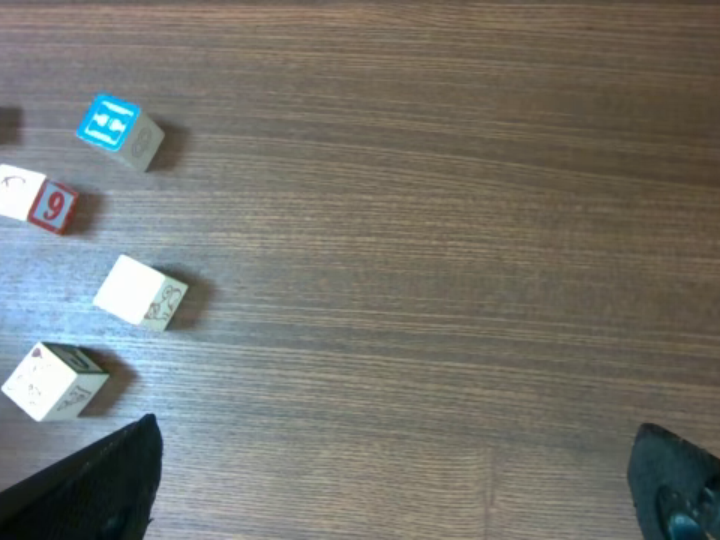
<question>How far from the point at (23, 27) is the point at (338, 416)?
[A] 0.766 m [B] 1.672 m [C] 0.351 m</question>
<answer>[C] 0.351 m</answer>
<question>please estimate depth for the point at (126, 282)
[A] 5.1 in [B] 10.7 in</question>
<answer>[B] 10.7 in</answer>
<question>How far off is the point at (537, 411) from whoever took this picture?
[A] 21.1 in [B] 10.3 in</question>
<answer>[B] 10.3 in</answer>
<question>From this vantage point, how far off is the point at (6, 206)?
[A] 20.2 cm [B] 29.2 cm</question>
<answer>[B] 29.2 cm</answer>
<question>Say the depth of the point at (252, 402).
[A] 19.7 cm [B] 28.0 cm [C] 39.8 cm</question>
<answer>[B] 28.0 cm</answer>
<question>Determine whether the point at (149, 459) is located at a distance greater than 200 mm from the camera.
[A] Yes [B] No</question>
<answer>[B] No</answer>
